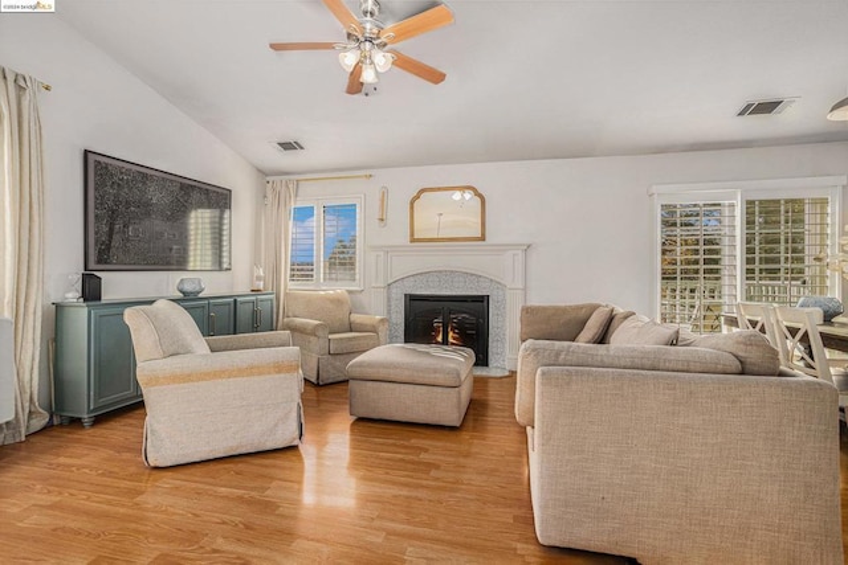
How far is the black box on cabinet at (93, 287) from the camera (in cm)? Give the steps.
Endpoints: (90, 272), (90, 302)
Physical size ≈ 22.2 cm
Apparent size = 302 - 272 = 30 px
Focal length ≈ 410 px
Distance from the camera = focal length * physical size / apparent size = 410 * 22.2 / 30 = 303.4 cm
